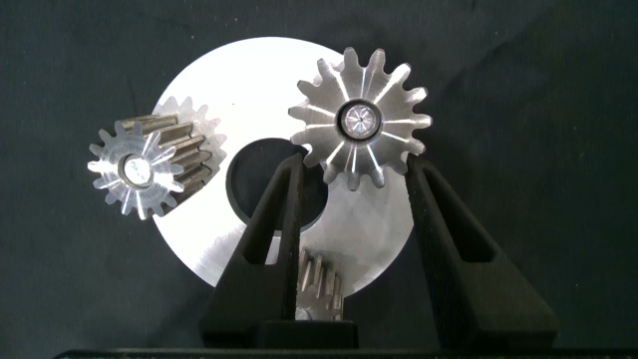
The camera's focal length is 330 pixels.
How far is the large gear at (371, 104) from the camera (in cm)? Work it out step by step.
Real size ≈ 4.2 cm
Opposite edges: (319, 163), (408, 65)
Size in the image = √((408 − 319)² + (163 − 65)²) = 132 px
Depth = focal length × real size / size in the image = 330 × 4.2 / 132 = 10.5 cm
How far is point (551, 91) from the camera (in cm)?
14.1
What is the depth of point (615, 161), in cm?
14.7
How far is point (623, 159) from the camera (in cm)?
14.6
